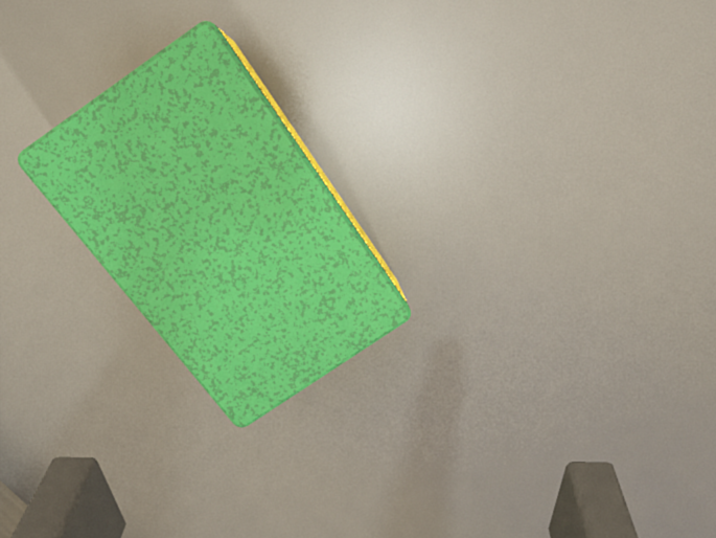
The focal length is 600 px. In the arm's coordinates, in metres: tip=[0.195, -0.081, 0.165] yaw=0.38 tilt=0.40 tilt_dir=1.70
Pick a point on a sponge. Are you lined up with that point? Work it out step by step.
Sponge: pixel (218, 224)
Spot straight below the gripper: (329, 334)
Error right in the picture ≈ -0.026 m
Error up in the picture ≈ 0.040 m
Picture right, in the arm's axes = (cos(yaw), sin(yaw)) = (cos(0.38), sin(0.38)) = (0.929, 0.371)
Picture up, in the arm's axes = (-sin(yaw), cos(yaw)) = (-0.371, 0.929)
Move = error right * picture right + error up * picture up = -0.026 * (0.929, 0.371) + 0.040 * (-0.371, 0.929) = (-0.039, 0.028) m
Target = tip + move = (0.195, -0.081) + (-0.039, 0.028) = (0.156, -0.053) m
Length of the move = sqrt((-0.039)^2 + 0.028^2) = 0.048 m
Lined up (within 0.02 m)? 0.048 >= 0.02, so no
